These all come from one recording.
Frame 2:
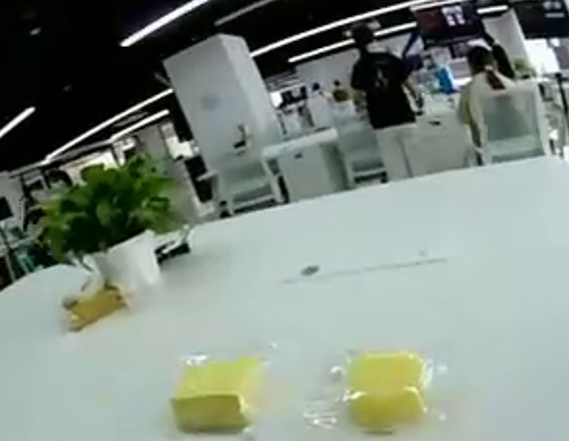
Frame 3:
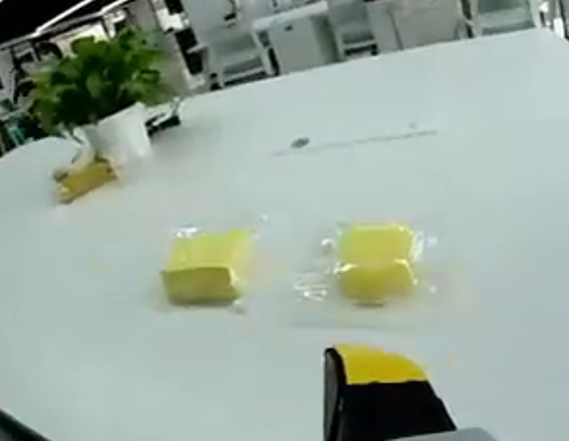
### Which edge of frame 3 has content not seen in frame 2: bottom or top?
bottom

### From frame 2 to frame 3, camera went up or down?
down

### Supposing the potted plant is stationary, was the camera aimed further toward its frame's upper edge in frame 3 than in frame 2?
no

